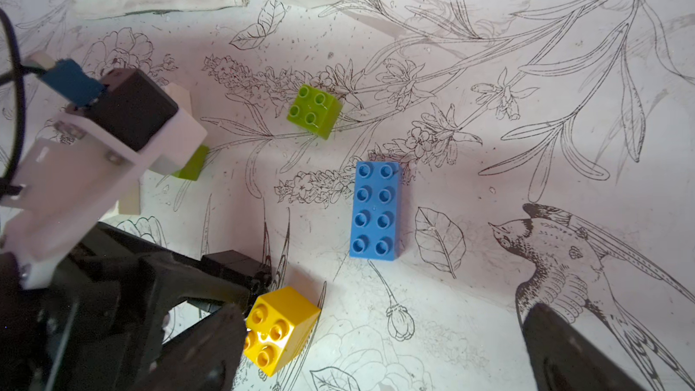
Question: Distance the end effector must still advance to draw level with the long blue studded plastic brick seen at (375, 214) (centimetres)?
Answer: 10.3 centimetres

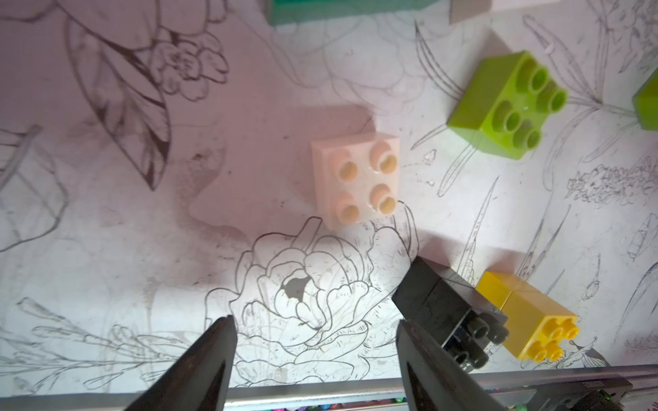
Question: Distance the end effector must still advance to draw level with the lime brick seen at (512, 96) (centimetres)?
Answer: 4.1 centimetres

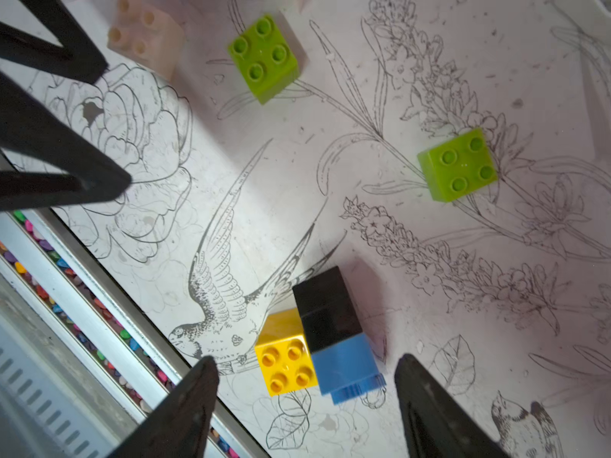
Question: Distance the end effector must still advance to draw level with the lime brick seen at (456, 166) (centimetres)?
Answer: 8.6 centimetres

